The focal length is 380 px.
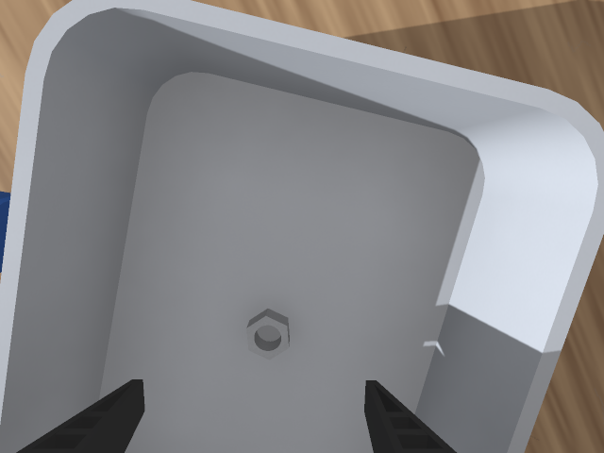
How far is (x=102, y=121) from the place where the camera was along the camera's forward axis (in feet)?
0.38

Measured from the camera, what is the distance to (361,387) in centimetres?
16.2

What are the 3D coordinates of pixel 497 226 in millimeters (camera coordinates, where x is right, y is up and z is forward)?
(68, 0, 133)

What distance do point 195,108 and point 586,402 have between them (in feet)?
0.67

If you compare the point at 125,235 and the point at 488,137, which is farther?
the point at 125,235

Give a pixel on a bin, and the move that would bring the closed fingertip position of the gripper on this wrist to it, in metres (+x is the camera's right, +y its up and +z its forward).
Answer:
[292,215], offset (0.011, 0.060, 0.026)

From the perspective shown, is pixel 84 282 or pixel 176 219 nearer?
pixel 84 282

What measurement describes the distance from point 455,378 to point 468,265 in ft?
0.14

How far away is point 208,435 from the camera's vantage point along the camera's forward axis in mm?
166

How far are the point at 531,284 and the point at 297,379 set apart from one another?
0.10 meters

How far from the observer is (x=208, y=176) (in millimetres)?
149

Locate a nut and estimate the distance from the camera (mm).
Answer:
(263, 344), 155 mm

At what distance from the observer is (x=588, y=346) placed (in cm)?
16.1

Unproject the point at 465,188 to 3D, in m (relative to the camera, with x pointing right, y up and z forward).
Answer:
(0.064, 0.015, 0.149)

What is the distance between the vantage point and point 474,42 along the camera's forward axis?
144 mm

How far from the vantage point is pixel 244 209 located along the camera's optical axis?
0.15 meters

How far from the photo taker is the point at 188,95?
14.5 cm

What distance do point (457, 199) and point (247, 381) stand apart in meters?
0.11
